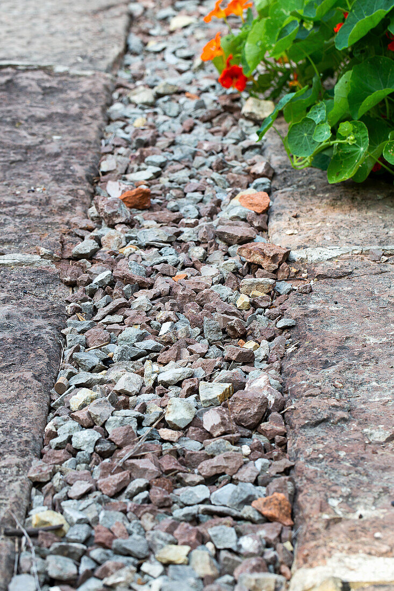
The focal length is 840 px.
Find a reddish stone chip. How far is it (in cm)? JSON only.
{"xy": [275, 508], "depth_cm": 65.2}
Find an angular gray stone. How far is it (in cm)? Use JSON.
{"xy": [174, 376], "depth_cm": 76.8}
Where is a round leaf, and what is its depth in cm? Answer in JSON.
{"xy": [348, 155], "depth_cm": 95.5}
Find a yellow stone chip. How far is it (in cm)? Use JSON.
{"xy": [51, 521], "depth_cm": 64.9}
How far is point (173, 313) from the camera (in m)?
0.84
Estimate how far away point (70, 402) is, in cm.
74.9
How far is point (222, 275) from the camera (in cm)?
90.3
